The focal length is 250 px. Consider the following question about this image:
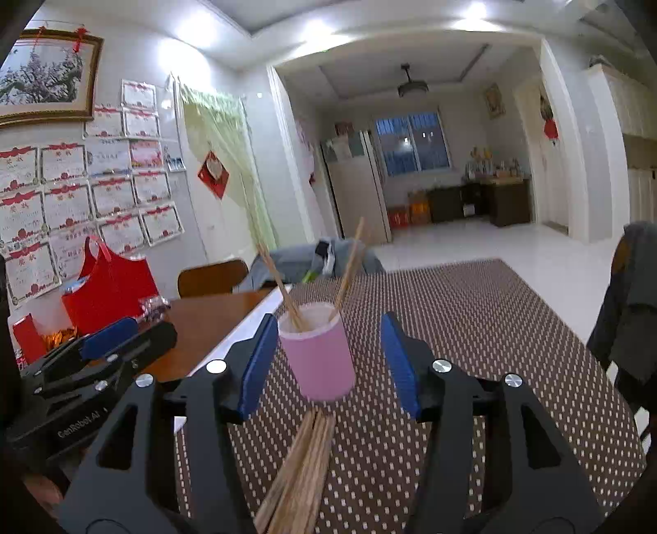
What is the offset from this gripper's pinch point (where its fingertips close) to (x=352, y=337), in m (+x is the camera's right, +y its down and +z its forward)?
(0.042, 0.110, 0.307)

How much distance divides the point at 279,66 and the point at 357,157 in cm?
174.5

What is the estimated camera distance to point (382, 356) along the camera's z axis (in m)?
0.36

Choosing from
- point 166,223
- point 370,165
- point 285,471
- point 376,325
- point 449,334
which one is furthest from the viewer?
point 370,165

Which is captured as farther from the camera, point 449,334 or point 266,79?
point 266,79

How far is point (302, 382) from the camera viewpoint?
28.9 cm

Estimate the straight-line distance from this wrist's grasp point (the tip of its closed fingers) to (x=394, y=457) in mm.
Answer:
190

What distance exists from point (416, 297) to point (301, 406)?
0.34 m

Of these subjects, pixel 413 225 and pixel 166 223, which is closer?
pixel 166 223

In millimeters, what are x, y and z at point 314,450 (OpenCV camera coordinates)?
(-14, 215, 221)

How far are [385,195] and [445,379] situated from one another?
444.5cm

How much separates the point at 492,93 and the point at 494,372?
4.23 m

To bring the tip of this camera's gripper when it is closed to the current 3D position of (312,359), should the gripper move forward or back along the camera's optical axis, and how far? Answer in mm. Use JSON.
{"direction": "forward", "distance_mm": 146}

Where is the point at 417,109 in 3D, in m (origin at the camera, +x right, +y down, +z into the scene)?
(1.531, -2.469, 3.639)

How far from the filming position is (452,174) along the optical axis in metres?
3.83

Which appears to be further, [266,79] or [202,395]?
[266,79]

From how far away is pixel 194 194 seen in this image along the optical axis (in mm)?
1529

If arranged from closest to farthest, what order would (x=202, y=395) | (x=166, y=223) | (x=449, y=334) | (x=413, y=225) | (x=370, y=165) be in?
(x=202, y=395) → (x=449, y=334) → (x=166, y=223) → (x=370, y=165) → (x=413, y=225)

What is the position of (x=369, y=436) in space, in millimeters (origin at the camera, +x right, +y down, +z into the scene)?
(46, 199, 227)

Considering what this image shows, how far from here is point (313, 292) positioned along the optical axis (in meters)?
0.69

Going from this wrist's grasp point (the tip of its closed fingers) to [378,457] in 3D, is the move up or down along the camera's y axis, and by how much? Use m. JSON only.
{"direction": "down", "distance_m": 0.169}

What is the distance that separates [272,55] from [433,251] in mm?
2794

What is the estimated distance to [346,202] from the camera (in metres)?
3.65

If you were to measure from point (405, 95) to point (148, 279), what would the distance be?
358.3 cm

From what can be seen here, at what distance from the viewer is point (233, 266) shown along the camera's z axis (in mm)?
1030

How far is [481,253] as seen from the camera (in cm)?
234.3

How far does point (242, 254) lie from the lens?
6.976ft
